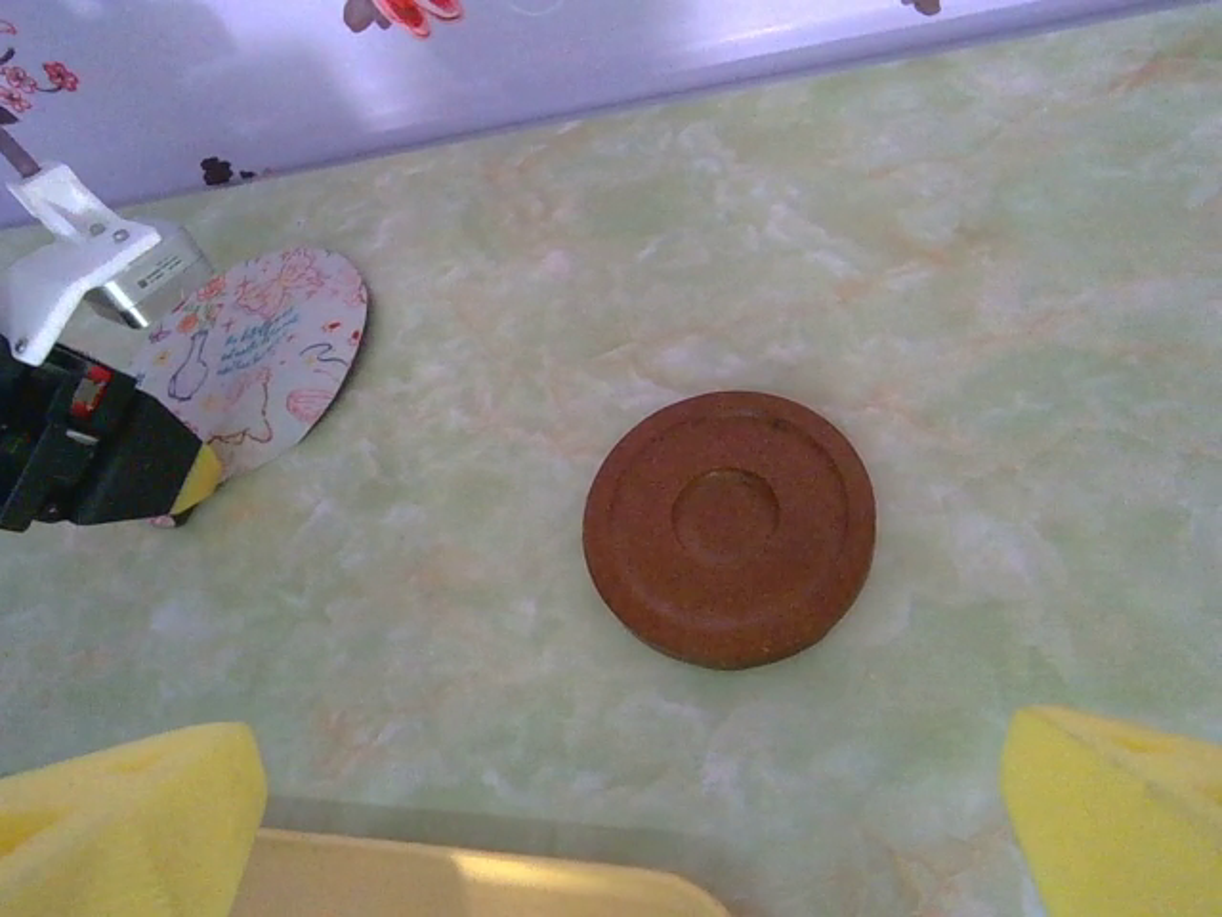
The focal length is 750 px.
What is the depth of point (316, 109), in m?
0.488
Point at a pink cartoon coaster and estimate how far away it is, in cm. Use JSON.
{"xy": [252, 354], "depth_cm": 41.1}
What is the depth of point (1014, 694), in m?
0.231
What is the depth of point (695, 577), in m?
0.270
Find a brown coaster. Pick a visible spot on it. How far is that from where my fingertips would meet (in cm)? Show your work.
Where the fingertips would meet: at (630, 751), depth ≈ 9.3 cm
Brown coaster: at (732, 507), depth ≈ 28.1 cm
Ahead = object depth − fingertip depth = 28.1 − 9.3 = 18.8 cm
Right of the fingertips ≈ 4.2 cm
Down from the fingertips ≈ -1.9 cm
Total distance = √(ahead² + right² + down²) = √(18.8² + 4.2² + (-1.9)²) = 19.4 cm
